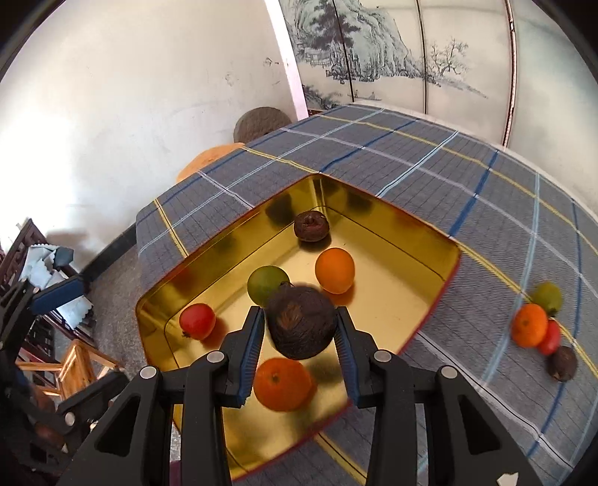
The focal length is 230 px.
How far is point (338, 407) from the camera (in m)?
0.137
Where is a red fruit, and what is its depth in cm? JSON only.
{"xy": [198, 319], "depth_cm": 17.6}
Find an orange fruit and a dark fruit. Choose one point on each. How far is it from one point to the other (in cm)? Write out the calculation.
Orange fruit: pixel (335, 265), depth ≈ 17.9 cm
Dark fruit: pixel (299, 316), depth ≈ 10.2 cm
Offset in the image plane ≈ 3.4 cm
Depth offset = 17.9 − 10.2 = 7.7 cm
Distance = √(offset in the image plane² + depth offset²) = √(3.4² + 7.7²) = 8.4 cm
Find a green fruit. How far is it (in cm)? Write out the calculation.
Location: (266, 279)
Edges: (250, 297), (279, 268)
Size in the image = √((279 − 250)² + (297 − 268)²) = 41 px
Physical size ≈ 3.5 cm
Depth = focal length × physical size ÷ size in the image = 230 × 3.5 ÷ 41 = 19.6 cm
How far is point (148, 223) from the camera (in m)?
0.354
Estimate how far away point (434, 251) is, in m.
0.168
